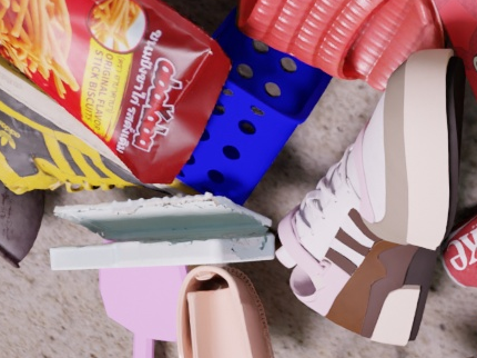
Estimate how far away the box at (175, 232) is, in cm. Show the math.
Edge pixels: (49, 249), (275, 239)
Real size across the view ≈ 17.4 cm
Apparent size = √((275 - 49)² + (249 - 239)²) = 226 px
Focal length ≈ 1020 px
Depth = focal length · real size / apparent size = 1020 · 17.4 / 226 = 78.5 cm
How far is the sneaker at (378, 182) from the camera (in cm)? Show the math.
Edge pixels: (442, 49), (350, 332)
Real size across the view ≈ 20.7 cm
Apparent size = √((442 - 350)² + (332 - 49)²) = 298 px
Depth = focal length · real size / apparent size = 1020 · 20.7 / 298 = 70.9 cm
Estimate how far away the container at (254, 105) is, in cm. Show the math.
Edge pixels: (280, 51), (186, 186)
Real size across the view ≈ 11.9 cm
Apparent size = √((280 - 186)² + (186 - 51)²) = 165 px
Depth = focal length · real size / apparent size = 1020 · 11.9 / 165 = 73.6 cm
